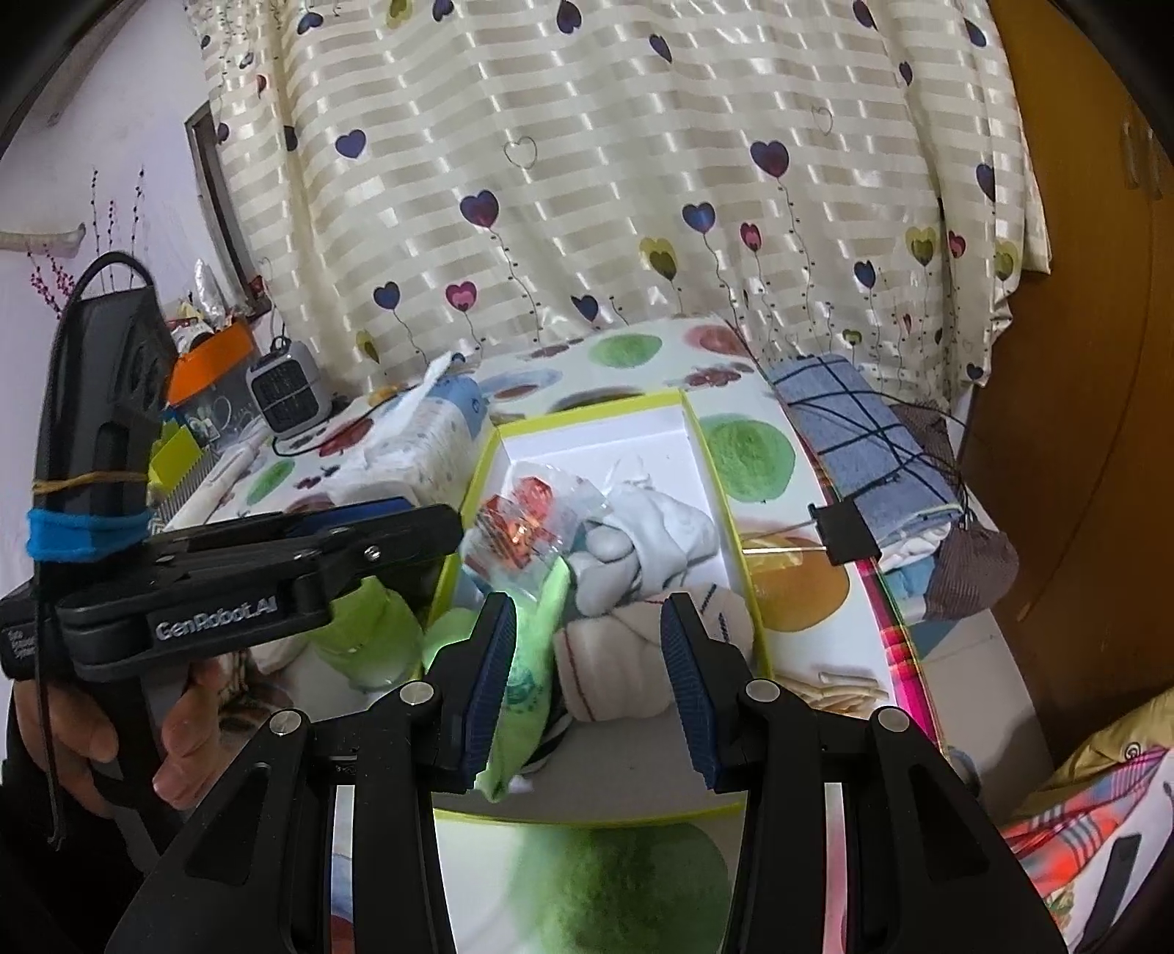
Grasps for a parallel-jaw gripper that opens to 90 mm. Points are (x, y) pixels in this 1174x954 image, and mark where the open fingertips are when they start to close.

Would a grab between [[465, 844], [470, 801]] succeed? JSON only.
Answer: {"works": false, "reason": "off_balance"}

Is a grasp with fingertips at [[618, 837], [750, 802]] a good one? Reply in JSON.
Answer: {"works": false, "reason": "finger_hits_object"}

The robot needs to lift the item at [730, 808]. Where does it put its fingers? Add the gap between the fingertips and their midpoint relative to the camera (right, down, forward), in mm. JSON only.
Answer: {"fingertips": [[595, 857], [596, 801]], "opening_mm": 25, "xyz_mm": [5, 130, 140]}

